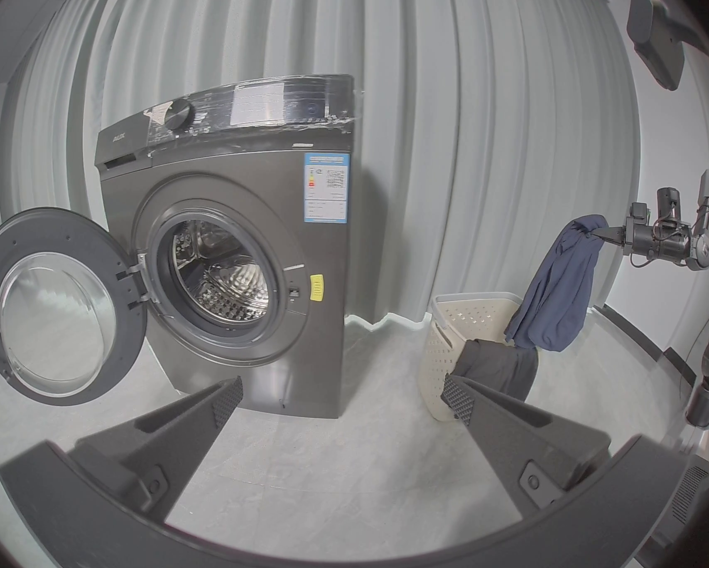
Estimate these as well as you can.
**Question:** Estimate how far from the lens the spot at (x=300, y=165) is. Tell me briefly.
**Answer:** 29.4 centimeters or so.

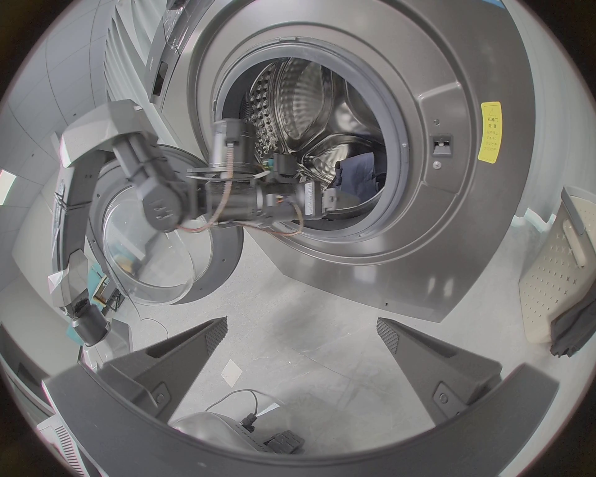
**Question:** Estimate how far from the lens the spot at (x=425, y=166) is. Tell me briefly.
**Answer:** 13.0 centimeters or so.

